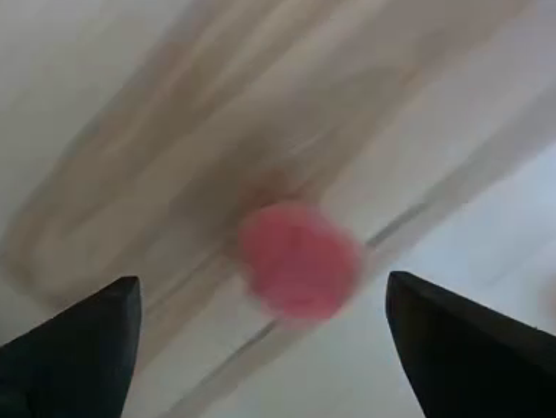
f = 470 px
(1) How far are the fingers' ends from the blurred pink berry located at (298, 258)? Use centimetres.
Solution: ~1.4 cm
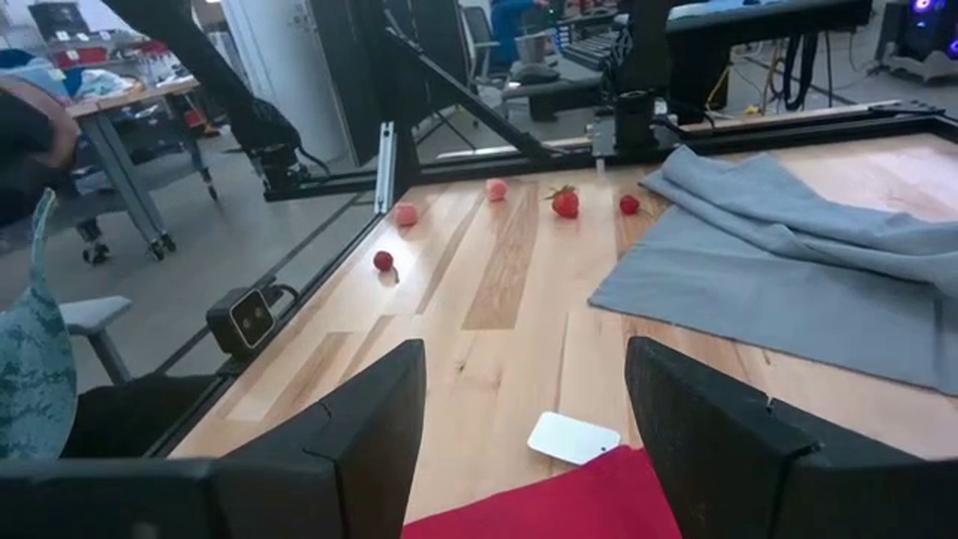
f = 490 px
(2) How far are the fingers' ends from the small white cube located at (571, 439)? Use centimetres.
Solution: ~20.4 cm
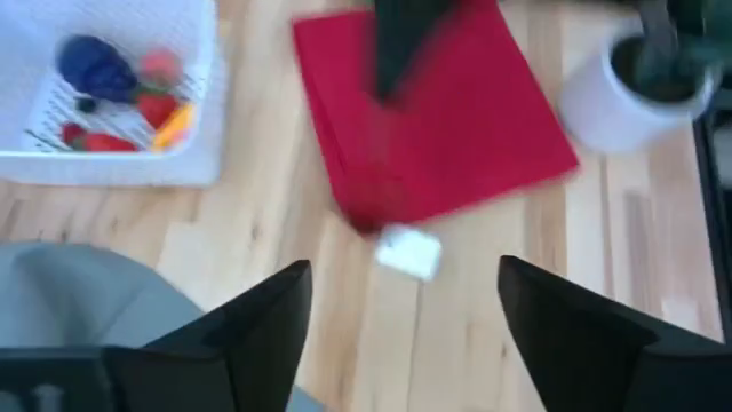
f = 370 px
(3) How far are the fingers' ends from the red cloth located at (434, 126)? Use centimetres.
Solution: ~26.7 cm
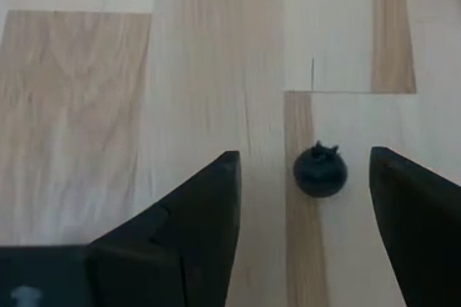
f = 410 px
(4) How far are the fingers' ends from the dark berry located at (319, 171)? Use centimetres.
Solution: ~0.6 cm
